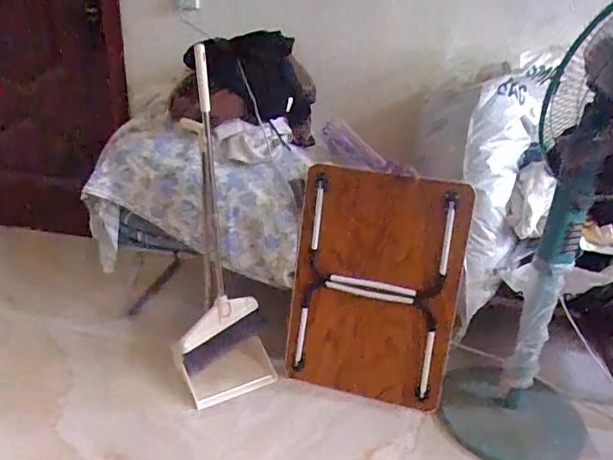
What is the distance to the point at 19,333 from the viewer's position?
1619 millimetres

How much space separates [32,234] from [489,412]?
1703 mm

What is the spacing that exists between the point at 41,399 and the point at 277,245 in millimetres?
784

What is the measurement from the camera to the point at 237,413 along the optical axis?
56.17 inches

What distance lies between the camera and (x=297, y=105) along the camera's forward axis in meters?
1.716

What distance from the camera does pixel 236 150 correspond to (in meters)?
1.630

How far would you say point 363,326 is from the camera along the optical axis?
5.006 feet

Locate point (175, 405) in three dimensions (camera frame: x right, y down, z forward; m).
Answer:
(-0.369, 0.493, 1.443)

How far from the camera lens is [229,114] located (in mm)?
1641

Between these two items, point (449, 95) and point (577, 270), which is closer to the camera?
point (577, 270)

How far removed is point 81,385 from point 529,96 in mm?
1609

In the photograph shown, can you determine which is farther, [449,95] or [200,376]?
[449,95]

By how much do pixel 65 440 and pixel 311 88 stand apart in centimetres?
130.8

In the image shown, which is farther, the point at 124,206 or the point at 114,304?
the point at 114,304

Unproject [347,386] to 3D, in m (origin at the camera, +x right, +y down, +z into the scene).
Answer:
(0.121, 0.462, 1.515)

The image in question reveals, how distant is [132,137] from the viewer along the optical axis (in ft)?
4.633

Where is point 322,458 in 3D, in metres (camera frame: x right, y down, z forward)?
(0.041, 0.573, 1.287)

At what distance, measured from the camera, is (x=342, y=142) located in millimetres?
1515

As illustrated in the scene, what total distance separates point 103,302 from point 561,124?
4.678 feet

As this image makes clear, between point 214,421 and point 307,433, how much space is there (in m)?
0.261

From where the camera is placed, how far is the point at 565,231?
126.4cm
